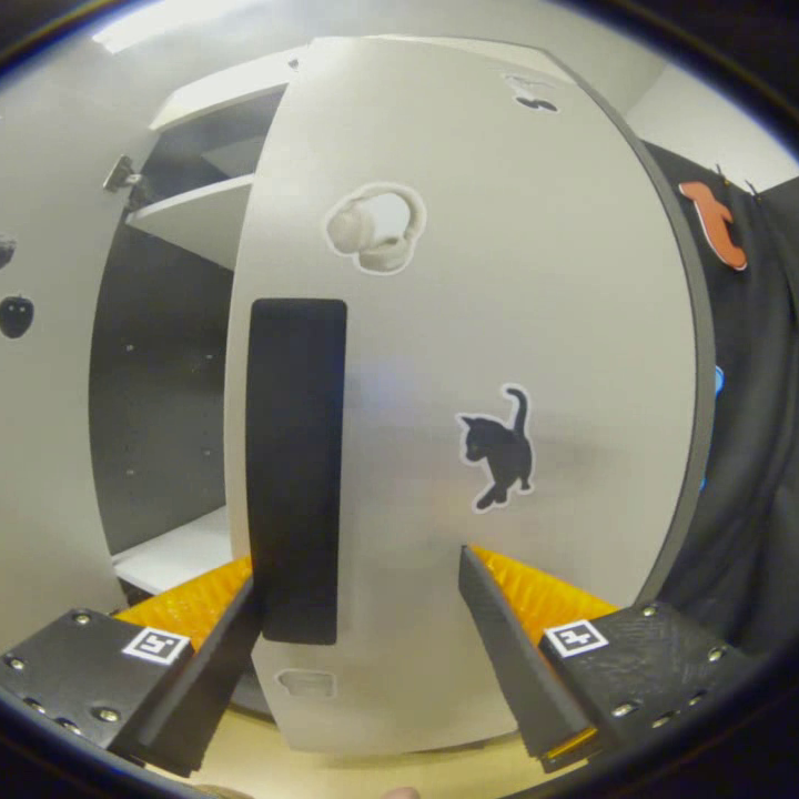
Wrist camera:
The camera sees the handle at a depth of 11.3 cm.
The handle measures 3.1 cm across.
